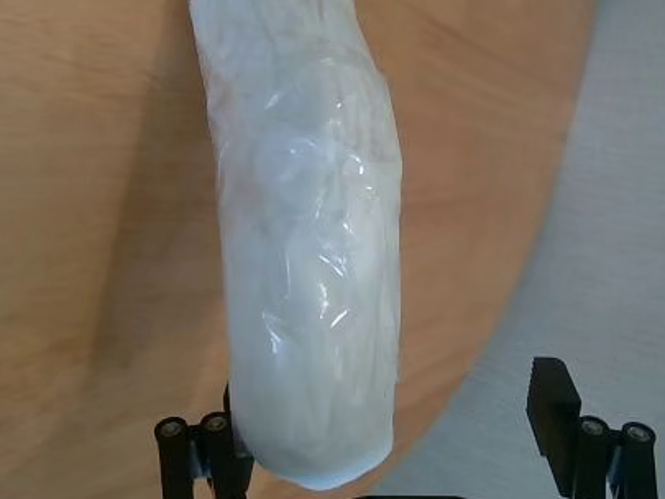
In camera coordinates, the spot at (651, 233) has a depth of 0.47 metres.
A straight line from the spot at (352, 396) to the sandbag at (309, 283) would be 0.03 metres long.
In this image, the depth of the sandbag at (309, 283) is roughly 0.14 metres.
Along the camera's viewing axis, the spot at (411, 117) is 0.29 metres out.
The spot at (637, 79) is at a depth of 0.50 metres.
